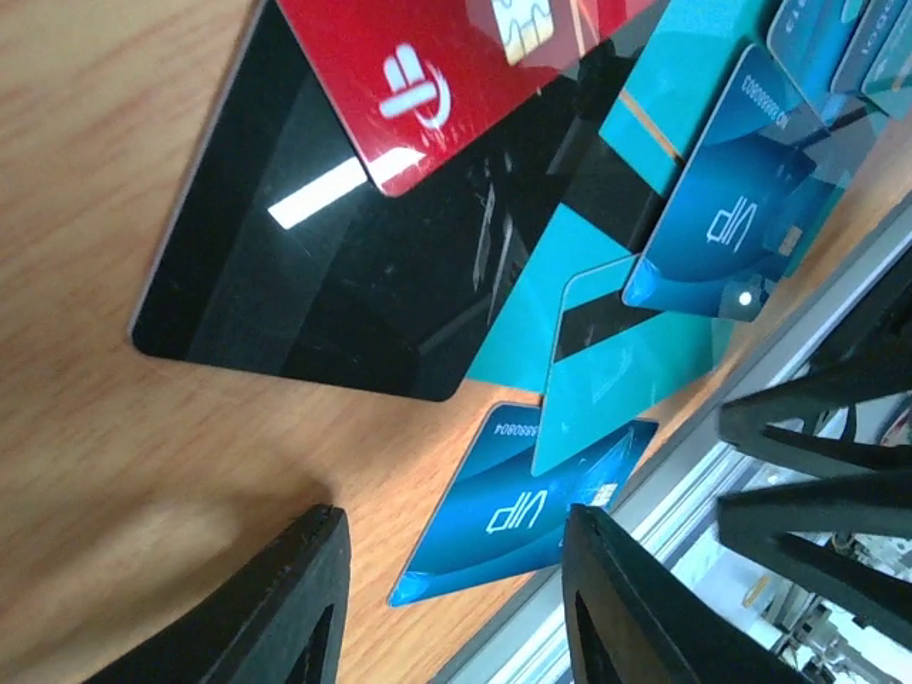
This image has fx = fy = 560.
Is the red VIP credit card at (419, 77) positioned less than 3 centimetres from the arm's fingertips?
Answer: no
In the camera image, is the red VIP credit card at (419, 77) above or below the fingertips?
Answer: above
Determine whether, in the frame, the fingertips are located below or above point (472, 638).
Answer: above
